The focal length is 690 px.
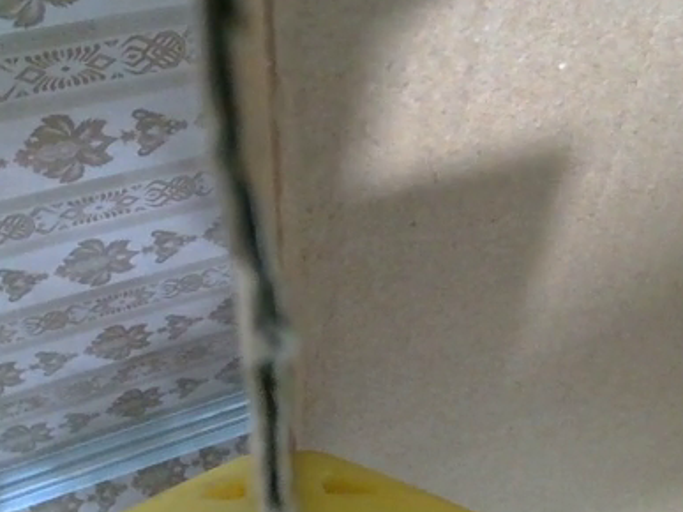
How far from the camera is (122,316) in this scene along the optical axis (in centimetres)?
68.5

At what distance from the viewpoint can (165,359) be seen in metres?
0.78

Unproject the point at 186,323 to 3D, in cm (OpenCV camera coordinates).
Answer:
(-16.9, 7.4, 74.0)

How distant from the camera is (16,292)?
23.22 inches

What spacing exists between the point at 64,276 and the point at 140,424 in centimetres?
34.0

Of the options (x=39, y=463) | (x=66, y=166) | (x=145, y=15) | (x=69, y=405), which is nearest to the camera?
(x=145, y=15)

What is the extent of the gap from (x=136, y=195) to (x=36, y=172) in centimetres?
8.7

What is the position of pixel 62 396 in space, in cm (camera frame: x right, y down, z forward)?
(-31.3, 15.8, 75.3)

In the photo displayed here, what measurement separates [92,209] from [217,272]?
0.17 m

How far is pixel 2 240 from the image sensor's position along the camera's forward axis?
535mm

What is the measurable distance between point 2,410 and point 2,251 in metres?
0.27

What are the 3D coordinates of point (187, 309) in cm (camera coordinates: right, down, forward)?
(-16.3, 5.7, 72.3)

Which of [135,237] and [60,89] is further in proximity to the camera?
[135,237]

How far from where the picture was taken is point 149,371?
0.79 m

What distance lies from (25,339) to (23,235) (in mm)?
151

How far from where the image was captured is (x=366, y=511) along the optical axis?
75mm

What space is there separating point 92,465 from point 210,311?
287 mm

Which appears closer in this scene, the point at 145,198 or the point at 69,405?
the point at 145,198

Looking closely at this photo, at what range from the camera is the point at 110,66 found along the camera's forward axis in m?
0.45

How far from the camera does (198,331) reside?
0.76 meters

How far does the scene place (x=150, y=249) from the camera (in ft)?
2.04

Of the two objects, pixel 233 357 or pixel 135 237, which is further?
pixel 233 357

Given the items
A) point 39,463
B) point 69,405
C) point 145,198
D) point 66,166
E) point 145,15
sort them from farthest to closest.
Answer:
point 39,463
point 69,405
point 145,198
point 66,166
point 145,15
